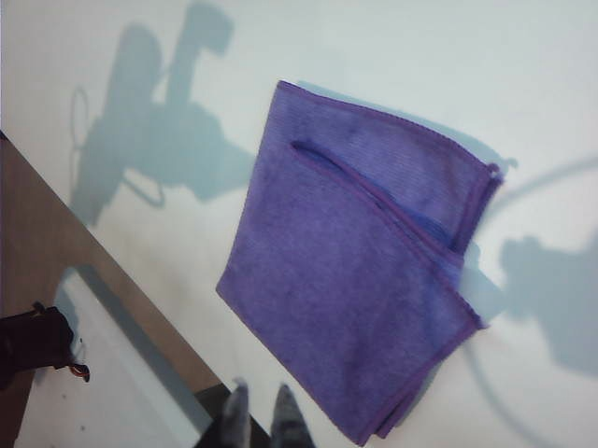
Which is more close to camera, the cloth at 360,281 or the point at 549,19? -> It's the point at 549,19.
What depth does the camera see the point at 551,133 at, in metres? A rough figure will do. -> Maybe 0.19 metres.
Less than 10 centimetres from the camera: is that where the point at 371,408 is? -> No
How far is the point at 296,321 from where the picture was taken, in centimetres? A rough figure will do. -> Roughly 27 centimetres.
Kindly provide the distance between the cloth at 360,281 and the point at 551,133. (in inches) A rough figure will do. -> Looks like 5 inches.
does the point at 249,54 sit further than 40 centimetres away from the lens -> No
